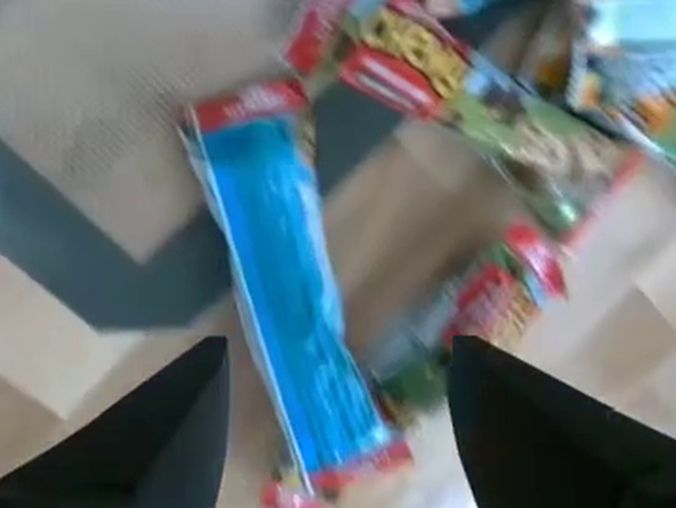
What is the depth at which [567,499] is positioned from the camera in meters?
0.071

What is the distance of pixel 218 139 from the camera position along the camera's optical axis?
6.92 inches

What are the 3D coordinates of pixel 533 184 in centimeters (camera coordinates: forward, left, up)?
(20.4, -6.2, 2.2)

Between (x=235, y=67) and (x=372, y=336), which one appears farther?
(x=372, y=336)

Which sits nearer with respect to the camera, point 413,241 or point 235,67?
point 235,67

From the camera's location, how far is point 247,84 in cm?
18.5

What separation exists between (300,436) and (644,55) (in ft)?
0.506

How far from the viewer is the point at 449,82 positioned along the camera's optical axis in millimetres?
178

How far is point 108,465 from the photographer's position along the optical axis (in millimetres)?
60

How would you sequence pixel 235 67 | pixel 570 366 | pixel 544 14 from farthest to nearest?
pixel 570 366 → pixel 544 14 → pixel 235 67

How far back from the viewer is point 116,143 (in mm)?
177

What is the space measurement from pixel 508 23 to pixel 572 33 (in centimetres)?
2.4

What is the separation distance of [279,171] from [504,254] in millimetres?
78

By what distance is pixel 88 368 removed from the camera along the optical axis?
192mm

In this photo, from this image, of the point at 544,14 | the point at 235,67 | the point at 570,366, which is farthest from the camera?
the point at 570,366

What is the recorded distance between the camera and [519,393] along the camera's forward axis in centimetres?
8.2

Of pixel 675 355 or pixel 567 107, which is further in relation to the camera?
pixel 675 355

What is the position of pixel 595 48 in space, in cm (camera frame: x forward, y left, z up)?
(18.8, -7.5, 6.0)

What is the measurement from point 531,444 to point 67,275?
0.151 m

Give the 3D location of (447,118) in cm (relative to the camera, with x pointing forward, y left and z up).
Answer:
(18.2, -3.1, 3.9)

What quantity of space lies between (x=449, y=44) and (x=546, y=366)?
13.6 cm

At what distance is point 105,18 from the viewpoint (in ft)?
0.548
